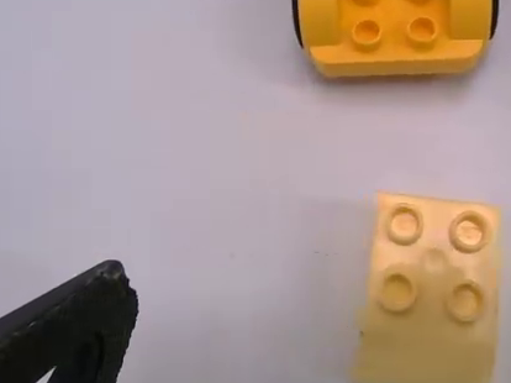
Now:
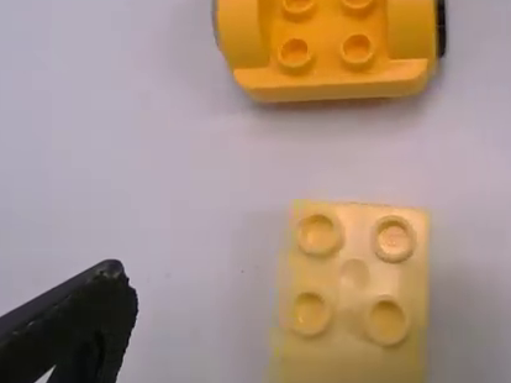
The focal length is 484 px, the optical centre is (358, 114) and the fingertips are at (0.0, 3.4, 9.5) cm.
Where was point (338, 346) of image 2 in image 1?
[423, 322]
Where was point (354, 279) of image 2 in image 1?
[435, 264]
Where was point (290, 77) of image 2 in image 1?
[361, 53]
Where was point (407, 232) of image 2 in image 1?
[482, 226]
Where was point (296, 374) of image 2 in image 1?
[384, 345]
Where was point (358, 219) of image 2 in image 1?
[438, 212]
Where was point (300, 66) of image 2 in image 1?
[372, 44]
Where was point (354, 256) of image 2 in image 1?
[435, 245]
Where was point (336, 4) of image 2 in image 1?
out of view
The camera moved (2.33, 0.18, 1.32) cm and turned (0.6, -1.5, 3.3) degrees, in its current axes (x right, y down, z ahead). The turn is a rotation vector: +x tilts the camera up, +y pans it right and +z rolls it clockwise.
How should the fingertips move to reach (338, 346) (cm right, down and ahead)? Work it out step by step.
Same point in image 1: (423, 322)
Lens distortion: small
Without the rotation = (423, 322) rotated by (-0.6, 1.5, -3.3) degrees = (448, 324)
Parallax in x = 448 - 338 = 110 px
Pixels from centre = 448 - 358 = 90 px
Depth = (focal length * move right - pixels from centre * move ahead) / parallax = (484 * 2.33 - 90 * 1.32) / 110 = (1127.72 - 118.8) / 110 = 1008.92 / 110 = 9.2 cm
Right of the camera = (x - centre x) * depth / focal length = (338 - 358) * 9.2 / 484 = -0.4 cm
Down from the camera = (y - centre y) * depth / focal length = (346 - 114) * 9.2 / 484 = 4.4 cm
From the fingertips = (right, down, depth) - fingertips = (-0.4, 4.4, 9.2) - (0.0, 3.4, 9.5) = (-0.4, 1.0, -0.3) cm
Between the fingers? yes
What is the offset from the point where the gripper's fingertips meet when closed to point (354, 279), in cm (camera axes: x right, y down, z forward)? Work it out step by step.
Same point in image 1: (435, 264)
Lens distortion: small
Without the rotation = (435, 264) rotated by (-0.6, 1.5, -3.3) degrees = (457, 265)
Parallax in x = 457 - 354 = 103 px
Pixels from centre = 457 - 358 = 99 px
Depth = (focal length * move right - pixels from centre * move ahead) / parallax = (484 * 2.33 - 99 * 1.32) / 103 = (1127.72 - 130.68) / 103 = 997.04 / 103 = 9.7 cm
Right of the camera = (x - centre x) * depth / focal length = (354 - 358) * 9.7 / 484 = -0.1 cm
Down from the camera = (y - centre y) * depth / focal length = (279 - 114) * 9.7 / 484 = 3.3 cm
From the fingertips = (right, down, depth) - fingertips = (-0.1, 3.3, 9.7) - (0.0, 3.4, 9.5) = (-0.1, -0.1, 0.2) cm
Between the fingers? yes
